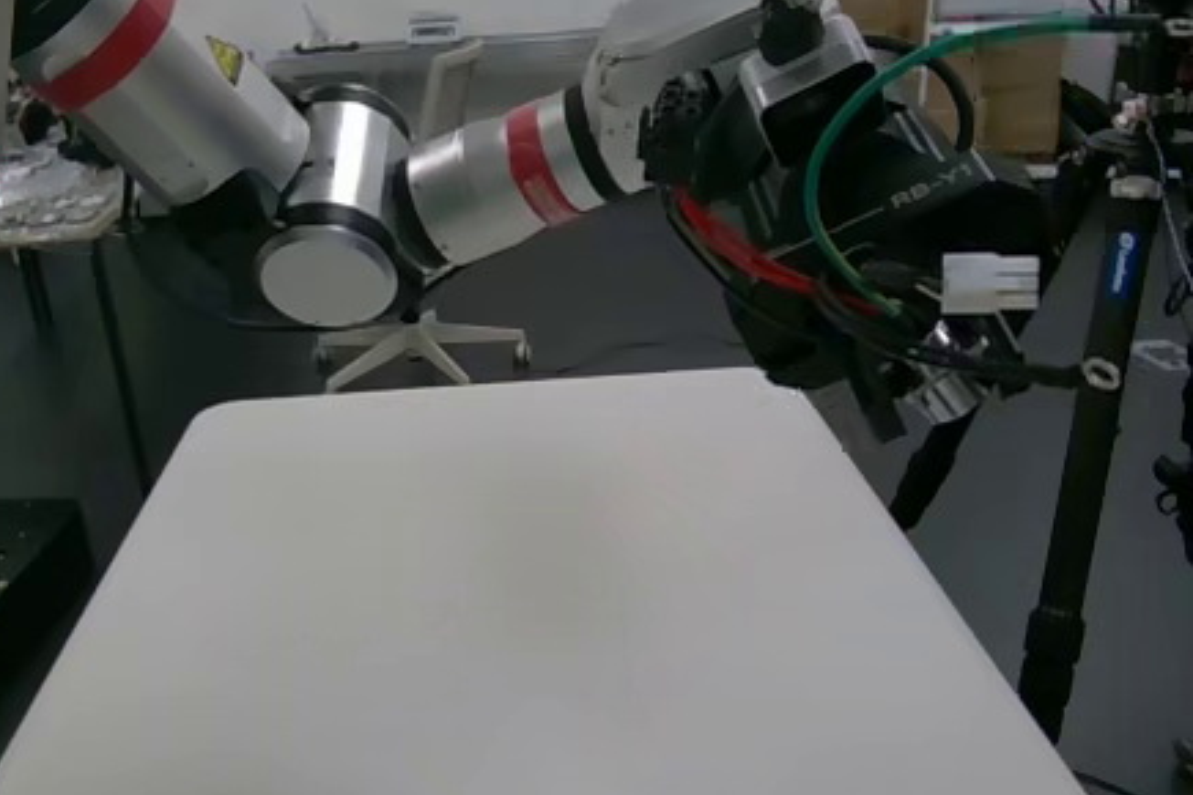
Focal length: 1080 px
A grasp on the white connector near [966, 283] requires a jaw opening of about 2 centimetres.
